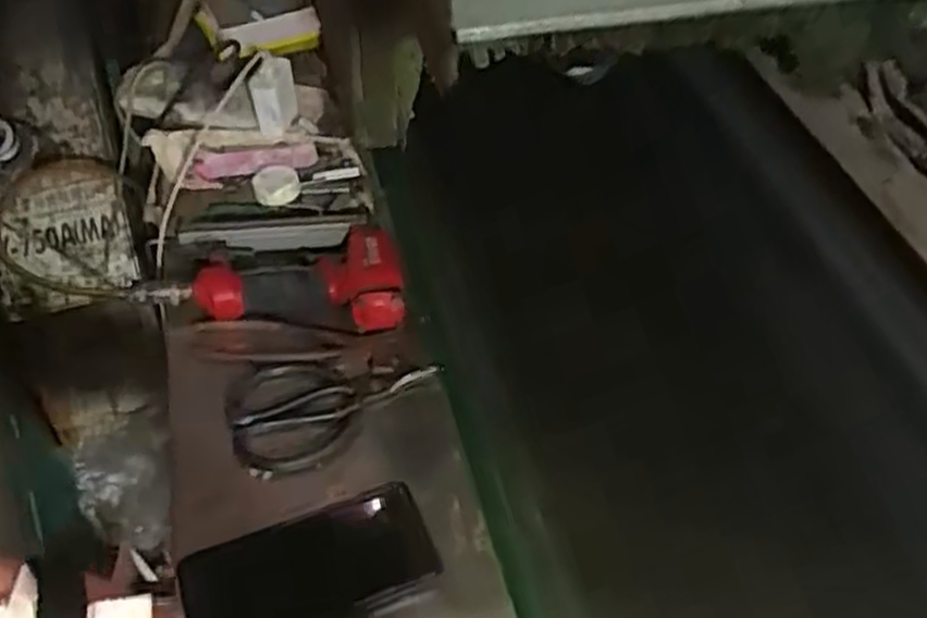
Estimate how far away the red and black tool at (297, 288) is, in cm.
79.2
